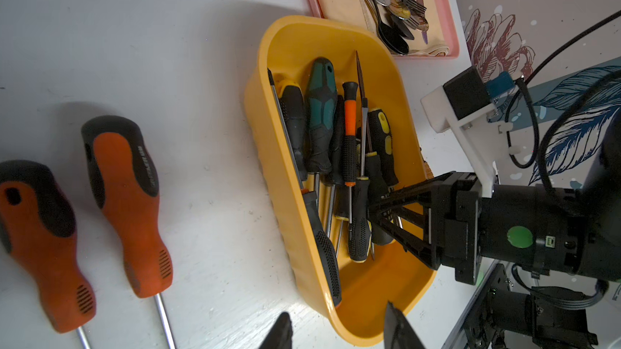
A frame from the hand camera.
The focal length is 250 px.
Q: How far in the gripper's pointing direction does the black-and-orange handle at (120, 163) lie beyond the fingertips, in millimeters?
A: 62 mm
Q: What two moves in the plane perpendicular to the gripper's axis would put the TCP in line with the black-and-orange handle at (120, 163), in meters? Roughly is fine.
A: left by 0.12 m, then up by 0.04 m
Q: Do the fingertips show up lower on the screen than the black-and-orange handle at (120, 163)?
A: yes
